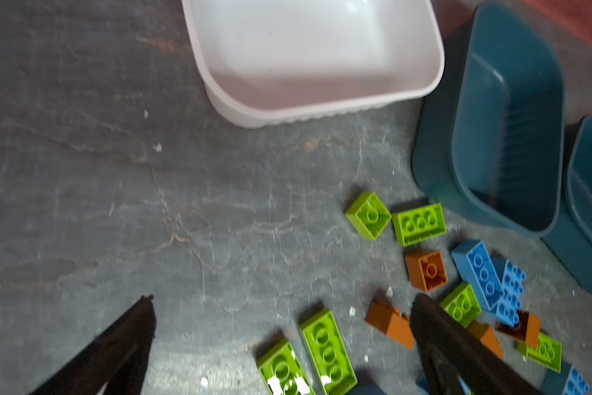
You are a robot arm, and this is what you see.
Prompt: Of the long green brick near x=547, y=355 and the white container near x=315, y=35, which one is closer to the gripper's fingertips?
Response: white container

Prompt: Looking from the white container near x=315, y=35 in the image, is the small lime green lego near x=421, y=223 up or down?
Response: down

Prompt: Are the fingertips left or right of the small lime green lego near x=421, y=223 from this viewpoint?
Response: left

